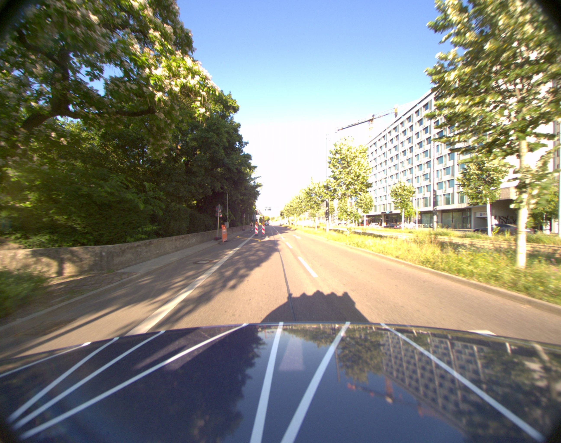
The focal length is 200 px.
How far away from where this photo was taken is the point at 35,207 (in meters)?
6.09

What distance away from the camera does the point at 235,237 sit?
845 inches

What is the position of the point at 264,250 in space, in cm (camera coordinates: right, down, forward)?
(-97, 154, 1147)

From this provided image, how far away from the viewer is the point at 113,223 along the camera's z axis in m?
7.29

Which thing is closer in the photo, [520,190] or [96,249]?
[520,190]

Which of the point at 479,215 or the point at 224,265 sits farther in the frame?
the point at 479,215

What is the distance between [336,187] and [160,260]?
1143cm

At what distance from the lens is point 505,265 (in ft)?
15.7

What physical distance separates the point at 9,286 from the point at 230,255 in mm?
6918

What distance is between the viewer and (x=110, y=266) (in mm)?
5883

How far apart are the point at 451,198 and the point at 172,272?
52117mm

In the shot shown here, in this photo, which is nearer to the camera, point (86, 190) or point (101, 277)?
point (101, 277)

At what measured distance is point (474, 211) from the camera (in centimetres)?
3839

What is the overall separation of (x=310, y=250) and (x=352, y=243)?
286 centimetres

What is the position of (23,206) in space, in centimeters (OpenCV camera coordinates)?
(-847, -58, 646)

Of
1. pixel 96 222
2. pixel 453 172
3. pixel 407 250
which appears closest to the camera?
pixel 96 222

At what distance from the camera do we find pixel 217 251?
1151 cm

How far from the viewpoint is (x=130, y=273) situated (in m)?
6.32

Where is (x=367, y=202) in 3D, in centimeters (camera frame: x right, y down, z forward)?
(1489, -360, 3409)

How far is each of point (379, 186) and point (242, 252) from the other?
6854 cm

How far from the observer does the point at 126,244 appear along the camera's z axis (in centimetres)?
748

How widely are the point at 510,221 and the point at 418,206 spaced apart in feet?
44.1

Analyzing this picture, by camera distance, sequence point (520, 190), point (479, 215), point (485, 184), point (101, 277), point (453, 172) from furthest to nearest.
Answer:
point (453, 172)
point (479, 215)
point (485, 184)
point (101, 277)
point (520, 190)
